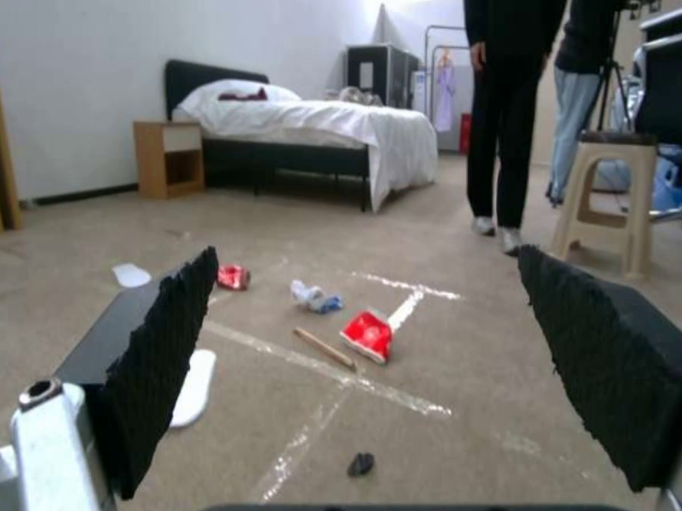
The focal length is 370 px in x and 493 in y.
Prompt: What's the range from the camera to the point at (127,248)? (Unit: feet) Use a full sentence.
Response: The point at (127,248) appears at a camera distance of 6.1 feet.

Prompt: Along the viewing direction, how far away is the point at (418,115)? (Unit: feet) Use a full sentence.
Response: In camera coordinates, the point at (418,115) has a depth of 11.8 feet.

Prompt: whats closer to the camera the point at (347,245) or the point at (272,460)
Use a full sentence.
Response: The point at (347,245) and the point at (272,460) differ in depth, and the closer of them is the point at (272,460).

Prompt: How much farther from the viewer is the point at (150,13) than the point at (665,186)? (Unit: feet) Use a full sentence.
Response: The difference in camera distance, the point at (150,13) minus the point at (665,186), is 2.6 feet.

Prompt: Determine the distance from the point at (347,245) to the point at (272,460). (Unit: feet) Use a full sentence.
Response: In the real scene, the point at (347,245) and the point at (272,460) are separated by 4.3 feet, point to point.

